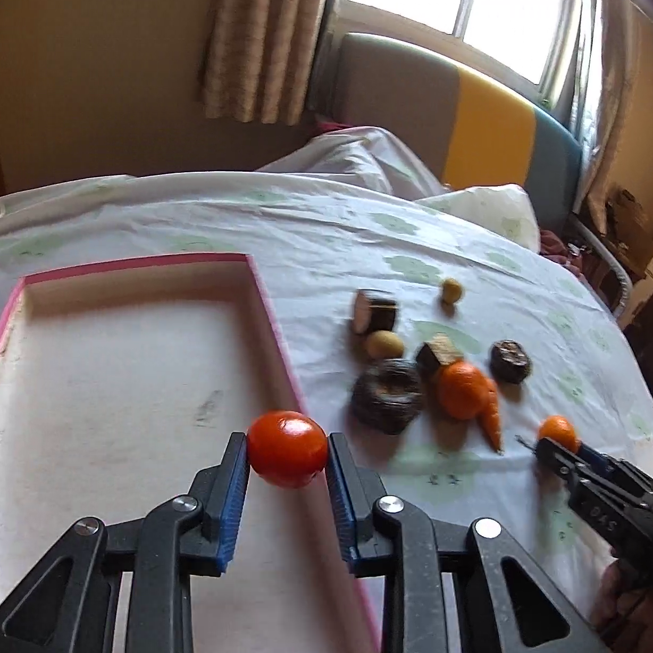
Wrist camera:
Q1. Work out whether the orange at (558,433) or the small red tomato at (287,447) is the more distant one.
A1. Between the small red tomato at (287,447) and the orange at (558,433), the one that lies farther from the camera is the orange.

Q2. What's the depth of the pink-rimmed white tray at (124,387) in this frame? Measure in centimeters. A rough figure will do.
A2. The pink-rimmed white tray at (124,387) appears at a camera distance of 18 centimeters.

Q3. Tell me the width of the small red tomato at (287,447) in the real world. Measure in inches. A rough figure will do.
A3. The width across the small red tomato at (287,447) works out to 1 inch.

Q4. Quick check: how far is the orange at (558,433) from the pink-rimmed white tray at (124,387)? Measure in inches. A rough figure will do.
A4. The distance separating the orange at (558,433) and the pink-rimmed white tray at (124,387) is roughly 12 inches.

